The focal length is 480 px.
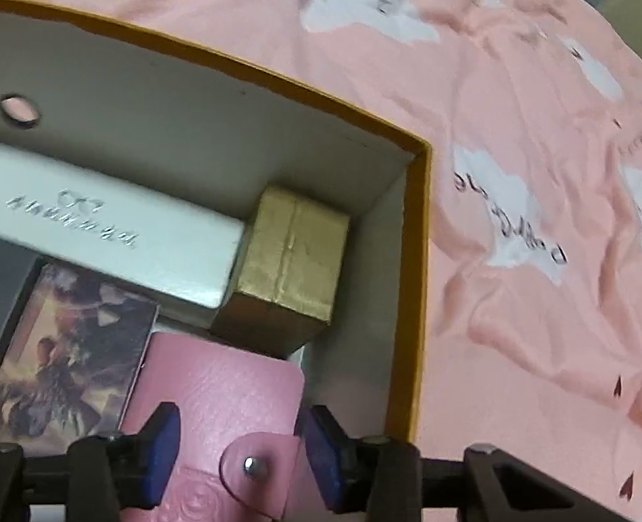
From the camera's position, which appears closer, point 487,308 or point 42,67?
point 42,67

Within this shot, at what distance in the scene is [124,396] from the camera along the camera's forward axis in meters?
0.188

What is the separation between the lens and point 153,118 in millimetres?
202

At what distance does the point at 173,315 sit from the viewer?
226 mm

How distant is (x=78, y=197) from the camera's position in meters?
0.217

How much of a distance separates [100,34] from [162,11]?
0.394 ft

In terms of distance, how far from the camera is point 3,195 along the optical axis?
199 millimetres

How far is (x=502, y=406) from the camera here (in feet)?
0.746

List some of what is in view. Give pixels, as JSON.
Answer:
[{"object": "pink wallet", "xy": [214, 389]}]

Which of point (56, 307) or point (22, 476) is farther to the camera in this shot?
point (56, 307)

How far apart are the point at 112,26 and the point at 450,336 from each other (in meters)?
0.245

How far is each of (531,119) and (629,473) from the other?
0.372m

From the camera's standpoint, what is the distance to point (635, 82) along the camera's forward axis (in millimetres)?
736

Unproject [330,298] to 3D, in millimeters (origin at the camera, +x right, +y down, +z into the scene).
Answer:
(4, 17, 218)

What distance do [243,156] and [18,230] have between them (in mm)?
111

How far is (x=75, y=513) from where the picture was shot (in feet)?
0.190

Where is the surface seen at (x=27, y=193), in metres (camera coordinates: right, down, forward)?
(-0.140, -0.035, 0.205)

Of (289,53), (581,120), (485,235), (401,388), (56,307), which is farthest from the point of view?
(581,120)
